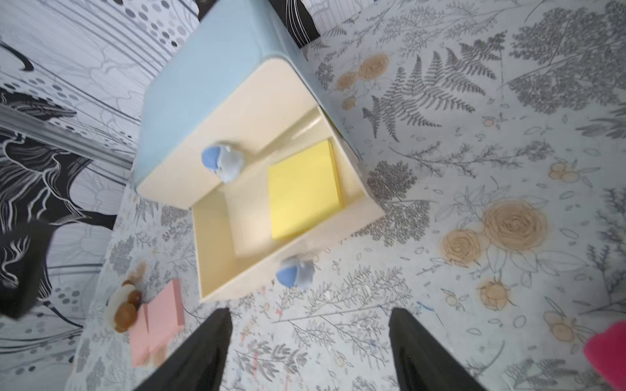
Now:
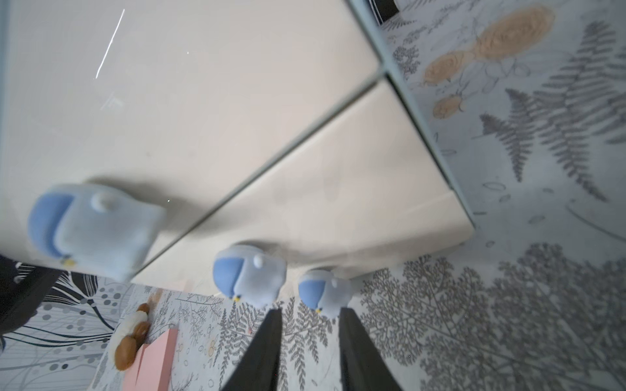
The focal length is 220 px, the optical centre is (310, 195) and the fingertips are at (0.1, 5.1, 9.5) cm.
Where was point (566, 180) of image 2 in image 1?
[389, 135]
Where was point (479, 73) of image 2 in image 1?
[361, 86]
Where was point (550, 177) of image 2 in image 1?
[384, 135]
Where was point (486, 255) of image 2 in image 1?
[365, 170]
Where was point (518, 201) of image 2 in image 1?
[375, 146]
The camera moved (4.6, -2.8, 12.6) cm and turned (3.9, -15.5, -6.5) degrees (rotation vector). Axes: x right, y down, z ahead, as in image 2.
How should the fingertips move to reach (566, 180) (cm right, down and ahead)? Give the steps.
Same point in image 1: (389, 135)
Lens distortion: small
Corrected for the turn = (389, 135) rotated by (-3.9, 15.5, 6.5) degrees = (470, 157)
Parallax in x = 470 − 566 = -96 px
Pixels from centre = 470 − 310 = 160 px
Depth = (focal length × move right − pixels from centre × move ahead) ÷ parallax = (220 × 4.6 − 160 × 12.6) ÷ (-96) = (1012 − 2016) ÷ (-96) = -1004 ÷ (-96) = 10.5 cm
Right of the camera = (x − centre x) × depth ÷ focal length = (566 − 310) × 10.5 ÷ 220 = 12.2 cm
Down from the camera = (y − centre y) × depth ÷ focal length = (180 − 195) × 10.5 ÷ 220 = -0.7 cm
From the fingertips = (right, down, depth) − fingertips = (12.2, -0.7, 10.5) − (0.1, 5.1, 9.5) = (12.1, -5.8, 1.0) cm
If I closed now, would that point be between the fingertips? no
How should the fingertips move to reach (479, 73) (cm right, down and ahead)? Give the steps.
Same point in image 1: (361, 86)
Lens distortion: small
Corrected for the turn = (361, 86) rotated by (-3.9, 15.5, 6.5) degrees = (440, 103)
Parallax in x = 440 − 479 = -39 px
Pixels from centre = 440 − 310 = 130 px
Depth = (focal length × move right − pixels from centre × move ahead) ÷ parallax = (220 × 4.6 − 130 × 12.6) ÷ (-39) = (1012 − 1638) ÷ (-39) = -626 ÷ (-39) = 16.1 cm
Right of the camera ≈ 12.4 cm
Down from the camera ≈ -8.3 cm
From the fingertips = (right, down, depth) − fingertips = (12.4, -8.3, 16.1) − (0.1, 5.1, 9.5) = (12.3, -13.4, 6.6) cm
If I closed now, would that point be between the fingertips? no
